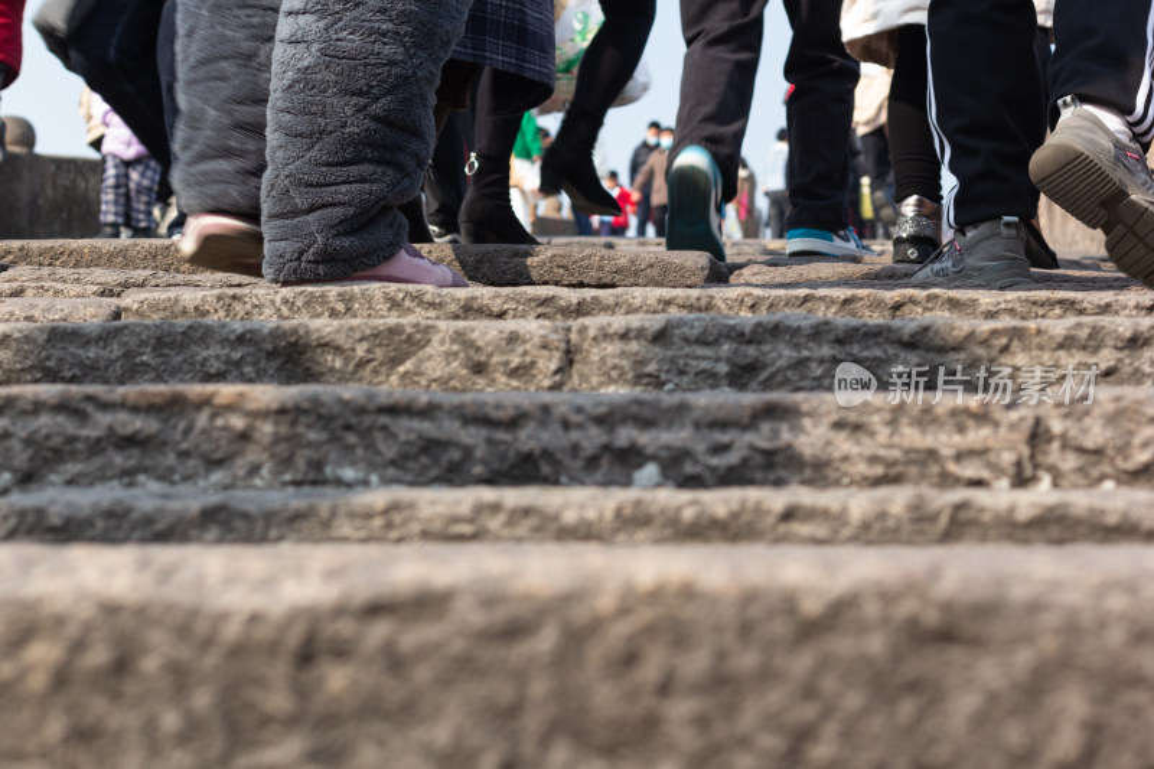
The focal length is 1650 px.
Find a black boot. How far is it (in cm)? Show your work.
Pixel: (577, 166)
Edges: (570, 106), (589, 215)
Size in the image = sqrt((589 - 570)^2 + (215 - 106)^2) = 111 px
True size ≈ 21.1 cm
Distance = focal length * true size / size in the image = 1650 * 21.1 / 111 = 313.6 cm
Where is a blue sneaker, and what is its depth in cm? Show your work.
Pixel: (694, 204)
Edges: (693, 144), (696, 250)
Size in the image = sqrt((696 - 693)^2 + (250 - 144)^2) = 106 px
True size ≈ 18.5 cm
Distance = focal length * true size / size in the image = 1650 * 18.5 / 106 = 288.0 cm
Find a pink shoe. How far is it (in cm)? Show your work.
Pixel: (403, 271)
Edges: (283, 283), (466, 280)
Size in the image = sqrt((466 - 283)^2 + (283 - 280)^2) = 183 px
True size ≈ 25.5 cm
Distance = focal length * true size / size in the image = 1650 * 25.5 / 183 = 229.9 cm
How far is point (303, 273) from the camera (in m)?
2.209
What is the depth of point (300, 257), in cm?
220.1
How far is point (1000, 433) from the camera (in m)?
1.761
